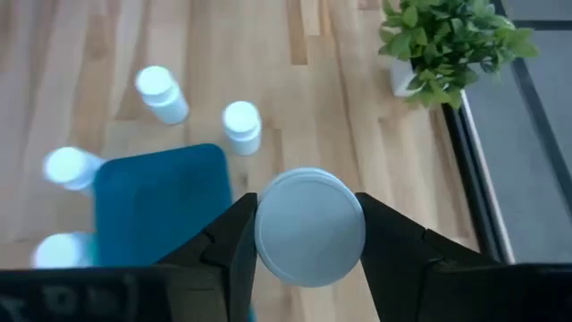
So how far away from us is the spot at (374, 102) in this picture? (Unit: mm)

403 mm

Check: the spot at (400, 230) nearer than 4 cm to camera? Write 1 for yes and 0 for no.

0

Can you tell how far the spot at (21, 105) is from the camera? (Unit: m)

0.358 m

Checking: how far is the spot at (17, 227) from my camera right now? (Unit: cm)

31.4 cm

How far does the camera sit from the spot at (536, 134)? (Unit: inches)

61.0 in

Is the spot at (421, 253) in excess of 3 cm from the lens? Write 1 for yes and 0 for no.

1

